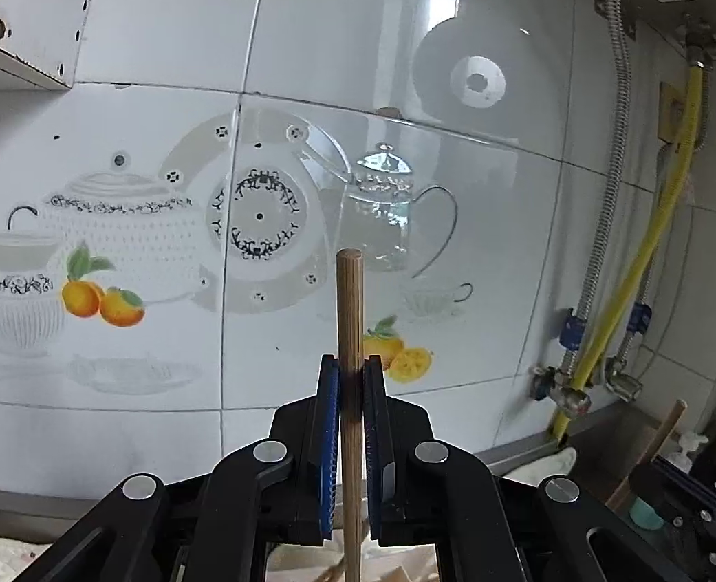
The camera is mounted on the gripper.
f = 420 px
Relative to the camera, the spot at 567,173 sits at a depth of 16 inches.
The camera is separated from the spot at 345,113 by 12 inches.
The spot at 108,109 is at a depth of 9 inches.
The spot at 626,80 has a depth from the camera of 13 inches.
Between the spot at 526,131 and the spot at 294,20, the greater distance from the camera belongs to the spot at 526,131.
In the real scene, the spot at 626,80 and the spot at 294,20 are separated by 13 inches, point to point.
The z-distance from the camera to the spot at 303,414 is 4 inches.
